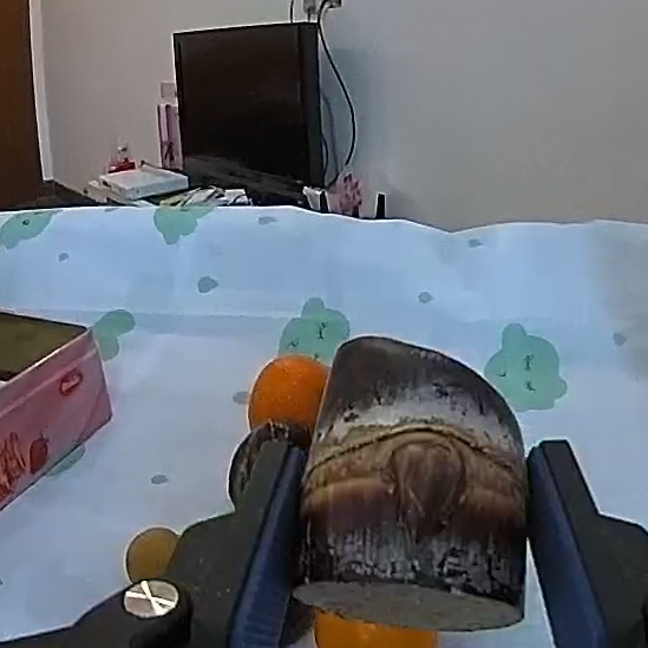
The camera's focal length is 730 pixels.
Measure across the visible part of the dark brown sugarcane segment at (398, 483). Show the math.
Physical span ≈ 3.4 cm
Edges: (304, 478), (527, 492)
Span in pixels = √((527 - 304)² + (492 - 478)²) = 223 px
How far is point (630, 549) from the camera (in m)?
0.09
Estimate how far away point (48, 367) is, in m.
0.30
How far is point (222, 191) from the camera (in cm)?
212.1
